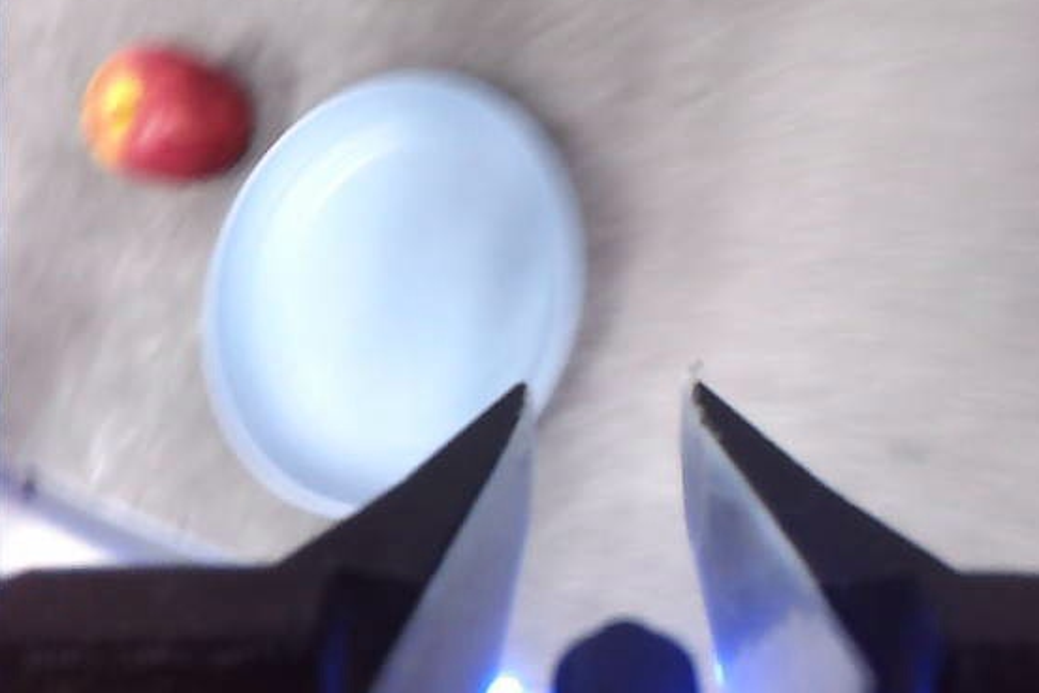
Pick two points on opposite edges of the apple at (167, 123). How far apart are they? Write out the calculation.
Real size ≈ 7.0 cm
Edge pixels: (162, 182), (174, 45)
Apparent size = sqrt((174 - 162)^2 + (182 - 45)^2) = 138 px
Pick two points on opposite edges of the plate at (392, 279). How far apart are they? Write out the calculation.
Real size ≈ 19.6 cm
Edge pixels: (205, 373), (571, 186)
Apparent size = sqrt((571 - 205)^2 + (373 - 186)^2) = 411 px
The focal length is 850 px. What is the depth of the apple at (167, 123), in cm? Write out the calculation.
Distance from the camera = focal length * real size / apparent size = 850 * 7.0 / 138 = 43.1 cm
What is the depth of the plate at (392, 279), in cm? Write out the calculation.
Distance from the camera = focal length * real size / apparent size = 850 * 19.6 / 411 = 40.5 cm
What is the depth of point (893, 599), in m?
0.062
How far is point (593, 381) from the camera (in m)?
0.356
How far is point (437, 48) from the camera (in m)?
0.427
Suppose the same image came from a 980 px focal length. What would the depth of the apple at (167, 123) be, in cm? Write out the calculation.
Distance from the camera = focal length * real size / apparent size = 980 * 7.0 / 138 = 49.7 cm
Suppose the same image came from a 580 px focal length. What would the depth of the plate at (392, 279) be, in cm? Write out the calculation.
Distance from the camera = focal length * real size / apparent size = 580 * 19.6 / 411 = 27.7 cm
